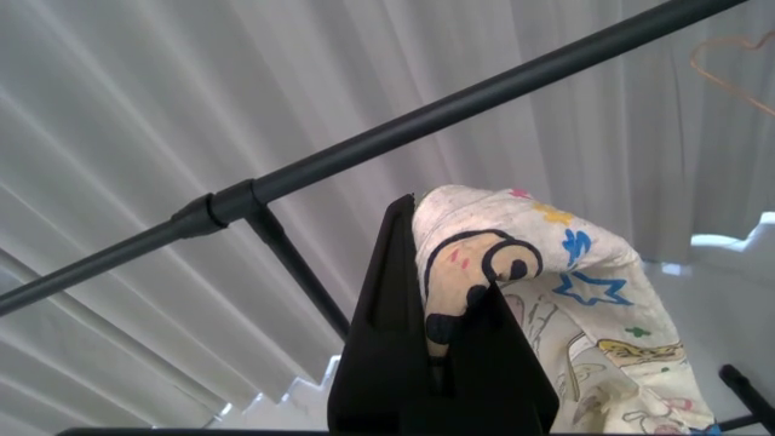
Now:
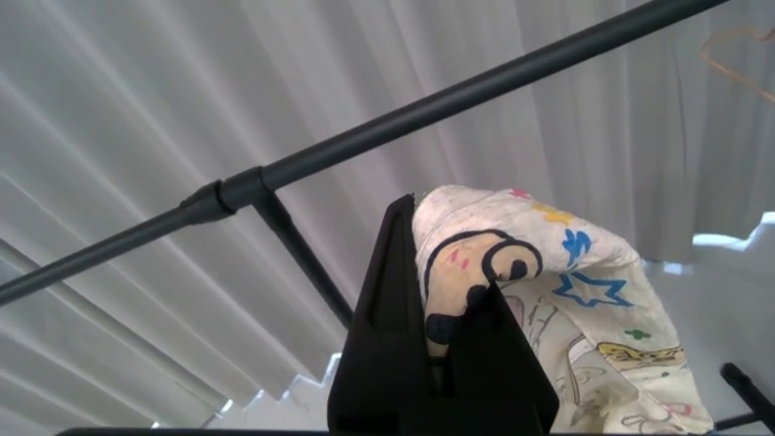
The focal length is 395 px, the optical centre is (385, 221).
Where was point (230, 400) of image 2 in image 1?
[229, 403]
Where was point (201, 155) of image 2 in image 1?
[199, 161]
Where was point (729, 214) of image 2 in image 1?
[728, 215]
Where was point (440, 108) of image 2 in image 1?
[436, 120]
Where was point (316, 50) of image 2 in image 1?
[313, 55]
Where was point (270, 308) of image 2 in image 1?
[270, 312]
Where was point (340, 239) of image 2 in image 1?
[339, 243]
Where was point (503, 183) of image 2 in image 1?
[502, 184]
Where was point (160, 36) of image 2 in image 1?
[157, 44]
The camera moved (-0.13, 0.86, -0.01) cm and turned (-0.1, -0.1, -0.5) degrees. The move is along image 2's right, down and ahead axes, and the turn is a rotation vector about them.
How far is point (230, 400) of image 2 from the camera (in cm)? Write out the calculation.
Same point in image 1: (229, 403)
Lens distortion: small
With the camera's turn undone = (229, 403) rotated by (0.1, 0.1, 0.5) degrees = (228, 401)
Parallax in x = 228 - 230 = -2 px, too small to triangulate
Estimated depth ≈ 156.3 cm
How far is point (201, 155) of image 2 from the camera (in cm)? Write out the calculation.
Same point in image 1: (199, 161)
Lens distortion: small
With the camera's turn undone = (199, 161) rotated by (0.1, 0.1, 0.5) degrees = (200, 159)
Parallax in y = 159 - 155 = 4 px, too small to triangulate
Estimated depth ≈ 96.0 cm
